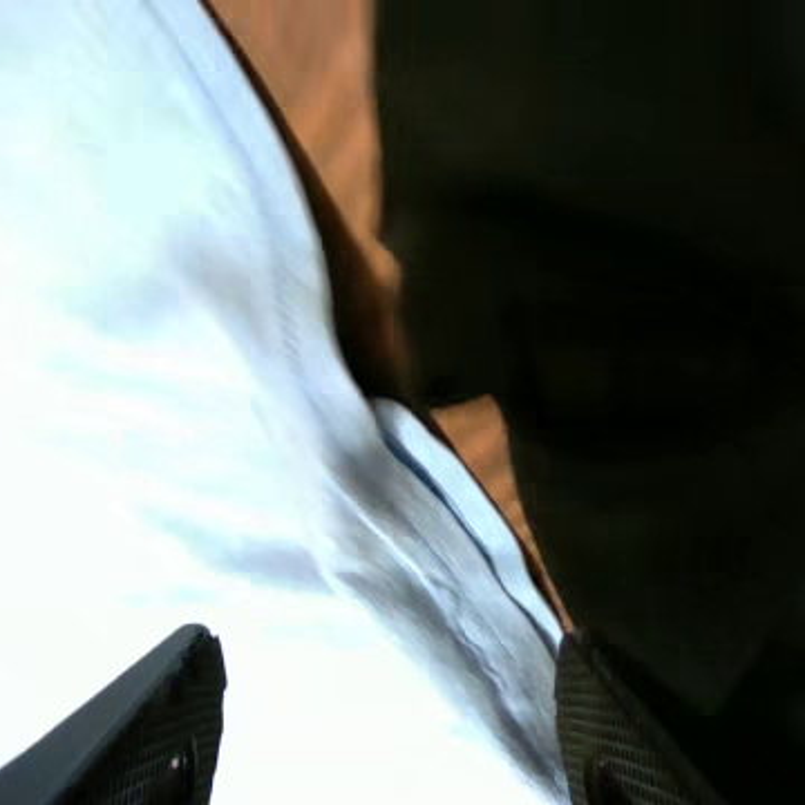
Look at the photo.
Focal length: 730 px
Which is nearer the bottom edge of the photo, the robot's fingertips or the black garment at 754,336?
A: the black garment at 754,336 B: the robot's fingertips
B

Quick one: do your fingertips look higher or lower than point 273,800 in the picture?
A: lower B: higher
B

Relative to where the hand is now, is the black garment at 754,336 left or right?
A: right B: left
A

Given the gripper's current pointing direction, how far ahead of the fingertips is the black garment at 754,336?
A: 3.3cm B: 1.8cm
A

